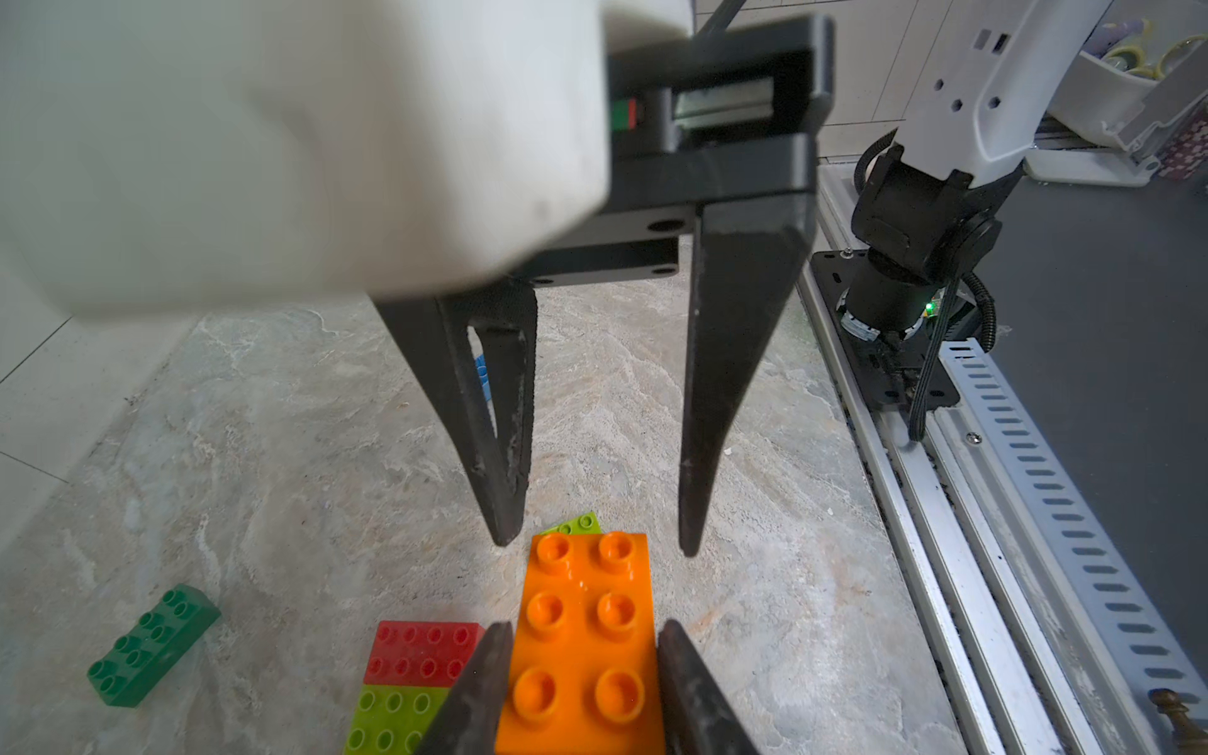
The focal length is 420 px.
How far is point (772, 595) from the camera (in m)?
0.28
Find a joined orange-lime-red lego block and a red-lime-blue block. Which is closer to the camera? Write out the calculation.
Joined orange-lime-red lego block: pixel (581, 706), depth ≈ 7.8 cm
Red-lime-blue block: pixel (421, 654), depth ≈ 24.6 cm
Comparison: 7.8 < 24.6
Answer: joined orange-lime-red lego block
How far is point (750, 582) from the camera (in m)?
0.29
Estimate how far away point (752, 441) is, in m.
0.35
